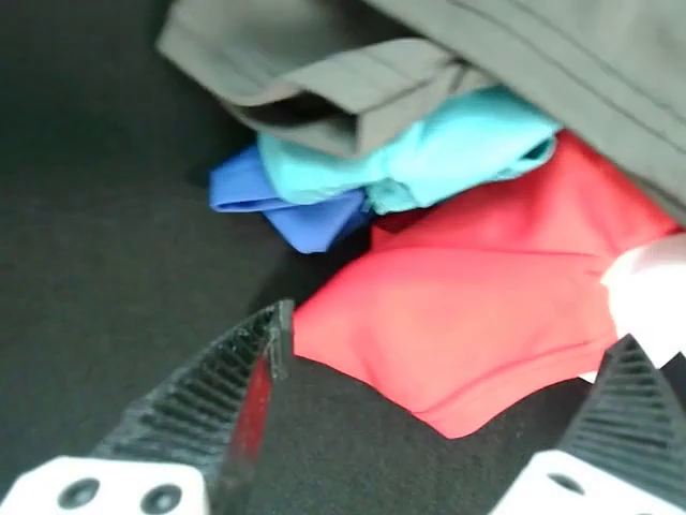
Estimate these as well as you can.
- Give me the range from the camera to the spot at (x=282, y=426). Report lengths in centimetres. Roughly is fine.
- It's about 23 centimetres away.
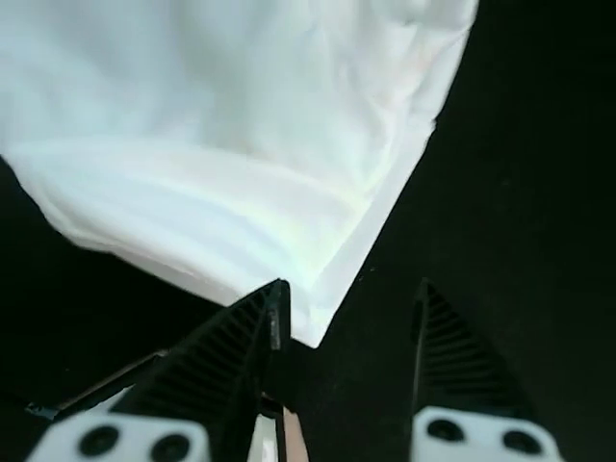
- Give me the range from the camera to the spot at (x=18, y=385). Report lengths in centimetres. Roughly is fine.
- It's about 21 centimetres away.
